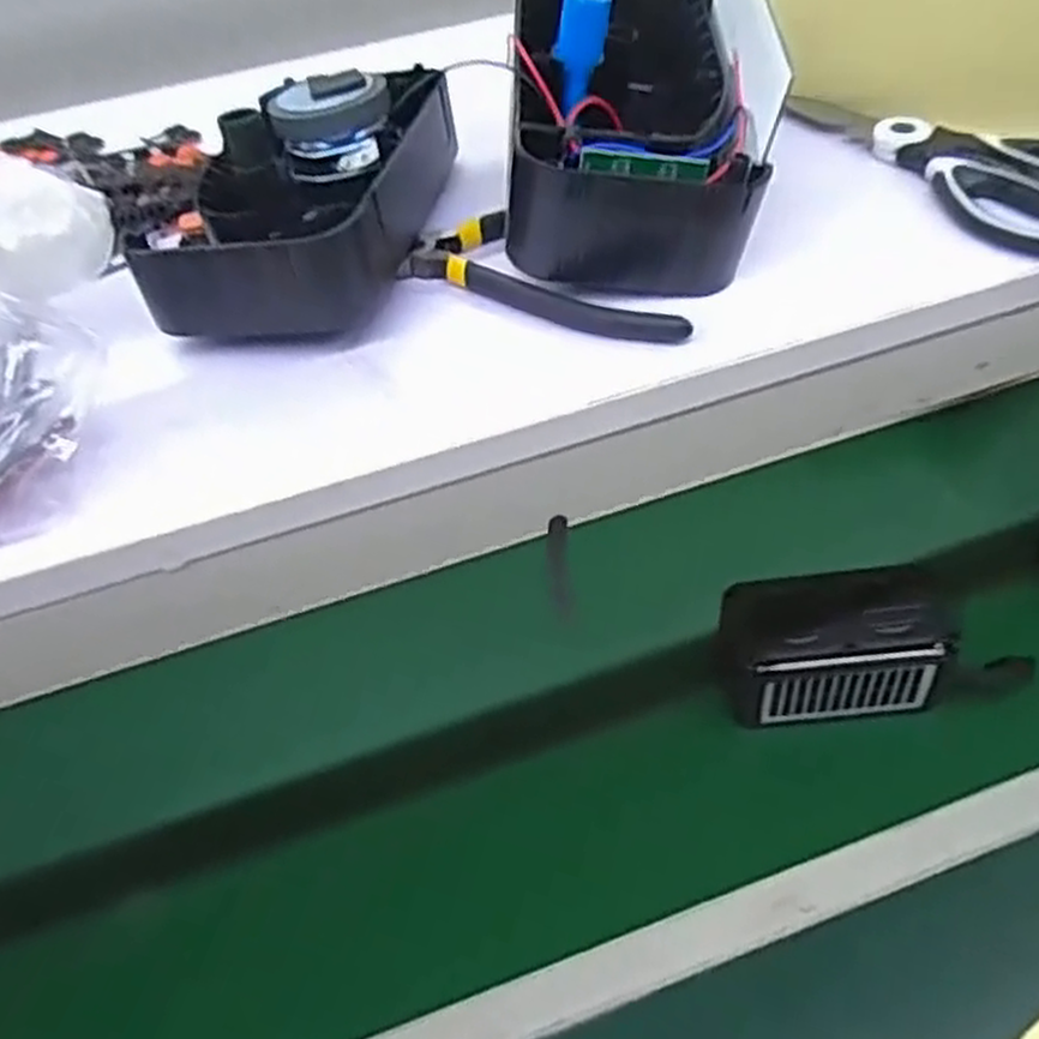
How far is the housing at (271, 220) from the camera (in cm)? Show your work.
Opposite edges: (417, 66), (220, 340)
Actual span ≈ 13.9 cm
Apparent span = √((417 - 220)² + (340 - 66)²) = 337 px
Focal length ≈ 930 px
Depth = focal length × actual span / apparent span = 930 × 13.9 / 337 = 38.4 cm
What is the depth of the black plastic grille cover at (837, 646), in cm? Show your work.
Opposite edges: (720, 655), (957, 630)
Actual span ≈ 20.1 cm
Apparent span = √((957 - 720)² + (655 - 630)²) = 238 px
Depth = focal length × actual span / apparent span = 930 × 20.1 / 238 = 78.5 cm
